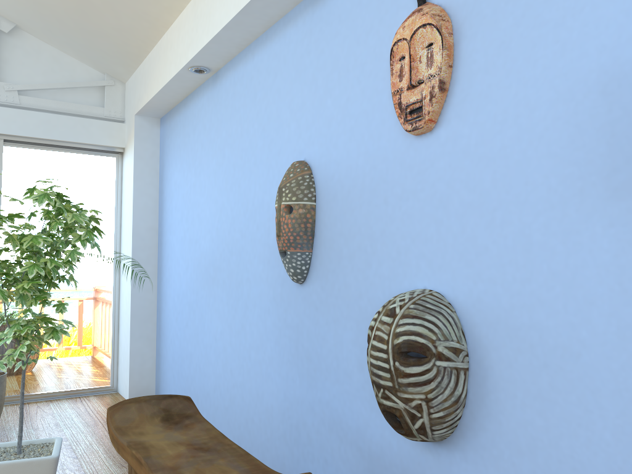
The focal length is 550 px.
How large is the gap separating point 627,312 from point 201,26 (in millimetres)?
2592

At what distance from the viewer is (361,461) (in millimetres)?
1969

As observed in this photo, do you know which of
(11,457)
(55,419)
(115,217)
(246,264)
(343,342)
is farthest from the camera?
(115,217)

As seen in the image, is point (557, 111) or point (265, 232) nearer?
point (557, 111)

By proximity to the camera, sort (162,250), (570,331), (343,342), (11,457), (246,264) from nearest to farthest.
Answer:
(570,331) < (343,342) < (11,457) < (246,264) < (162,250)

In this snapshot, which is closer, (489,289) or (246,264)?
(489,289)

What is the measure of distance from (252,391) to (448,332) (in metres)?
1.48

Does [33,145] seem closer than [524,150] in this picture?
No

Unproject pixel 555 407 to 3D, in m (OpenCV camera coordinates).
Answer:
(0.58, 0.41, 1.32)

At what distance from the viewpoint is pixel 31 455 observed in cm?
230

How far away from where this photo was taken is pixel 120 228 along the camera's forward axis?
4558mm

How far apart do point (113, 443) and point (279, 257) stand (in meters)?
1.05

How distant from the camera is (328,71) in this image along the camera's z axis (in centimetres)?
225

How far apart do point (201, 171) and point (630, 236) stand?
2.75 metres

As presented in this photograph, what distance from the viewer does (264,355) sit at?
2.66 m

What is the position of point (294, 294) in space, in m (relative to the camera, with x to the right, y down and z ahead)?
(-0.10, 0.26, 2.43)

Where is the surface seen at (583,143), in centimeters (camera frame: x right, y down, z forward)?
(62, -22, 128)

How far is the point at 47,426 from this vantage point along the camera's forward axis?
11.5 ft

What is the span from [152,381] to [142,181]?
1.55 m

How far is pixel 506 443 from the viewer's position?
56.5 inches

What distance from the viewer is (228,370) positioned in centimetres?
304

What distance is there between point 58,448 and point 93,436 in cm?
101

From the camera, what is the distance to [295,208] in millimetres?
2286
